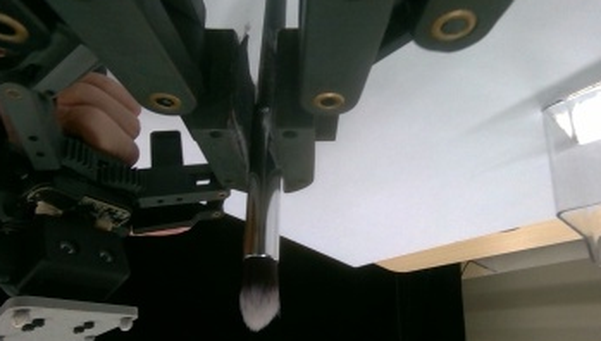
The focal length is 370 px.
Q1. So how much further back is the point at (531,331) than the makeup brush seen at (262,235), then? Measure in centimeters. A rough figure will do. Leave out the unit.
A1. 126

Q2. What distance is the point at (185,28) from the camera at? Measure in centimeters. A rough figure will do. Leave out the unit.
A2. 7

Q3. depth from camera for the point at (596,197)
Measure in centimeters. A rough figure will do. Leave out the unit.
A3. 20

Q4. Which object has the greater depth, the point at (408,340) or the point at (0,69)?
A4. point at (408,340)

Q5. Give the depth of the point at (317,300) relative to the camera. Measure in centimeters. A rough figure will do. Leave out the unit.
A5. 116

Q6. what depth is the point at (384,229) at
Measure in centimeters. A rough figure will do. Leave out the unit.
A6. 48

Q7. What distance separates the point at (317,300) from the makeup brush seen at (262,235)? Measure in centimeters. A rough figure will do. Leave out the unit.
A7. 115

